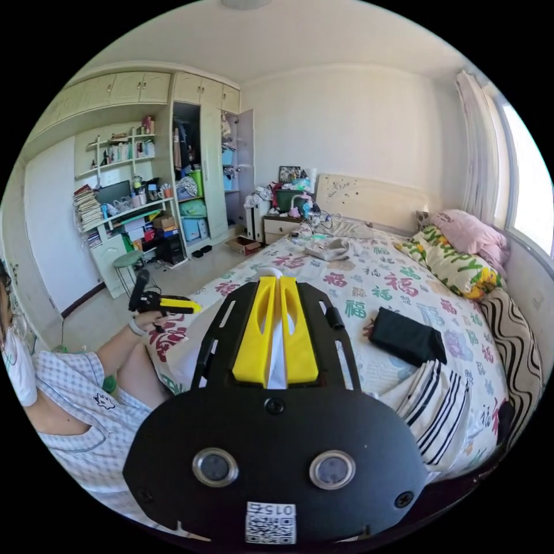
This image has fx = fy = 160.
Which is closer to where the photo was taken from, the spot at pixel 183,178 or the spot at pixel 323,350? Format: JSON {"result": "spot at pixel 323,350"}
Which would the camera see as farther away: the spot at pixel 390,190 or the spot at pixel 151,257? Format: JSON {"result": "spot at pixel 151,257"}
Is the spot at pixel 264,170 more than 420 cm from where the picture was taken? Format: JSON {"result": false}
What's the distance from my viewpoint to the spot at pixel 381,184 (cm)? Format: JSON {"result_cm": 139}
